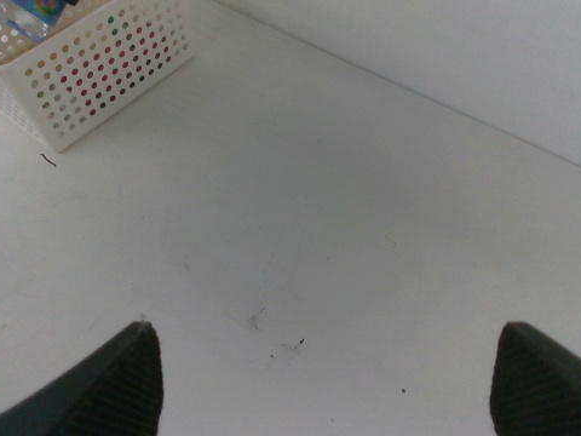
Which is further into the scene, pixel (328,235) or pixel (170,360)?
pixel (328,235)
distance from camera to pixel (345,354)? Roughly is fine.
0.50 metres
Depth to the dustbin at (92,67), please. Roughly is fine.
0.61 metres
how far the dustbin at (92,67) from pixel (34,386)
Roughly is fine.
0.34 metres
